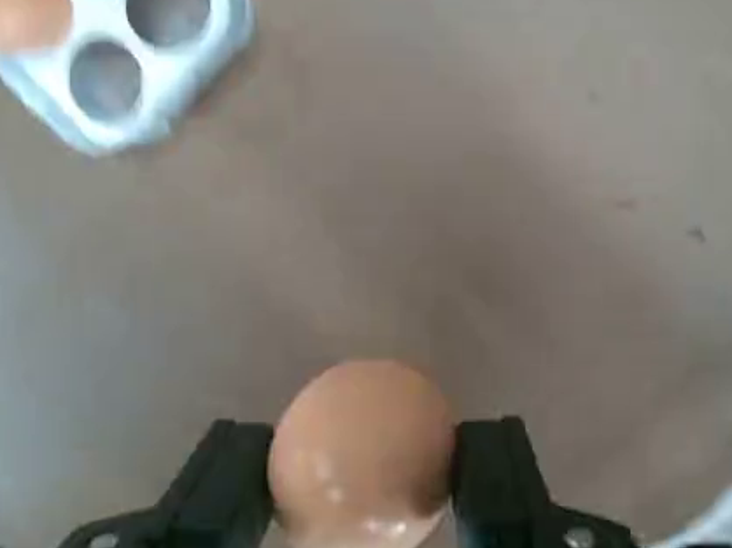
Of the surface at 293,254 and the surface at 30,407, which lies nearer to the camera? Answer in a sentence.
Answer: The surface at 293,254 and the surface at 30,407 differ in depth, and the closer of them is the surface at 293,254.
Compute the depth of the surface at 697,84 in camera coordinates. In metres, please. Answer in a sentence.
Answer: From the lens, the surface at 697,84 is about 0.273 metres away.
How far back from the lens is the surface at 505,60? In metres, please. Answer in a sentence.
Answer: The surface at 505,60 lies at roughly 0.289 metres from the camera.
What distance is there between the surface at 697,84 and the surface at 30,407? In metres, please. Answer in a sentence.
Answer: Taking depth into account, the surface at 697,84 and the surface at 30,407 are 0.381 metres apart.
